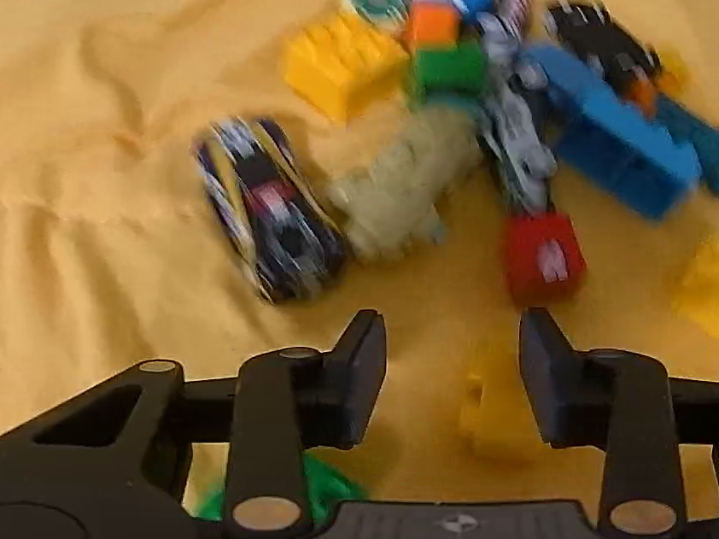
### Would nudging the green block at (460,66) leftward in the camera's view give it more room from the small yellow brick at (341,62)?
no

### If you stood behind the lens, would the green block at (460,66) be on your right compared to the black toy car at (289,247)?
yes

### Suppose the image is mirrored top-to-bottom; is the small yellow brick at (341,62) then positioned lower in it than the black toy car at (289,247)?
yes

